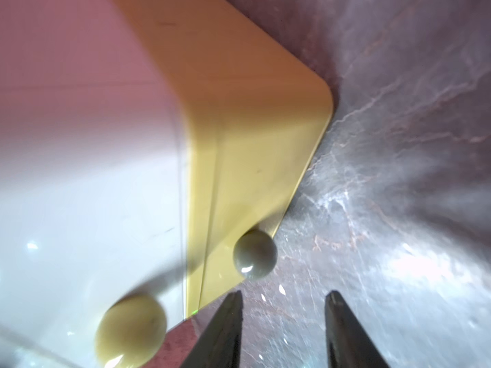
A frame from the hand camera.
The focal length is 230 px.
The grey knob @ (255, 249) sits 5 cm from the gripper's fingertips.
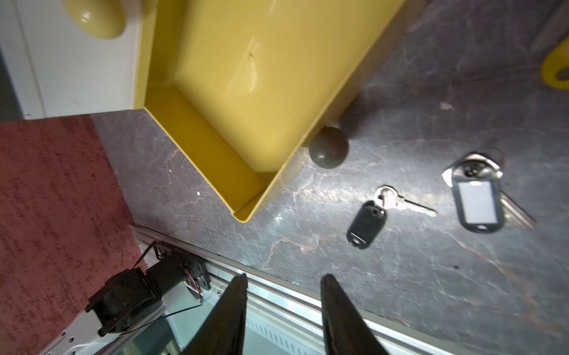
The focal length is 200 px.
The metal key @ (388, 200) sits 11 cm from the gripper's fingertips.
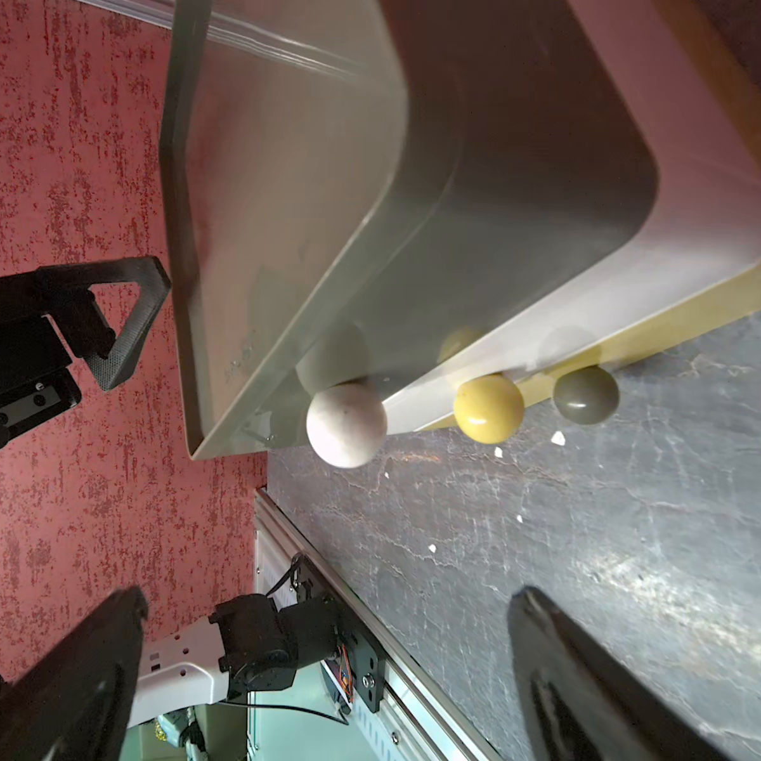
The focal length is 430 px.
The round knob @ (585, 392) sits 18 cm from the gripper's fingertips.
